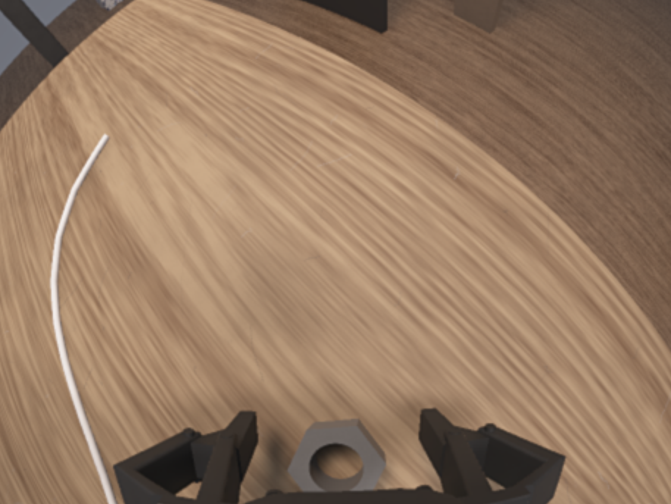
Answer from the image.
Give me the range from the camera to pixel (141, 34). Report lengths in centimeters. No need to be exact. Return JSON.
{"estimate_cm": 29}
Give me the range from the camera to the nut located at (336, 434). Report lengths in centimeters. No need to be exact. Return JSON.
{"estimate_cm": 13}
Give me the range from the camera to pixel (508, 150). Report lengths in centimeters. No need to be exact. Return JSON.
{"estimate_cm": 99}
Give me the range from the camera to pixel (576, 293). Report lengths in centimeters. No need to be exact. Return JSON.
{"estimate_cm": 16}
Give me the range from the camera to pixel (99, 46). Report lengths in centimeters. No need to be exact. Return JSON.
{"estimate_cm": 30}
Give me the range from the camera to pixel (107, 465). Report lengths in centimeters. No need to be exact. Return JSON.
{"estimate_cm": 15}
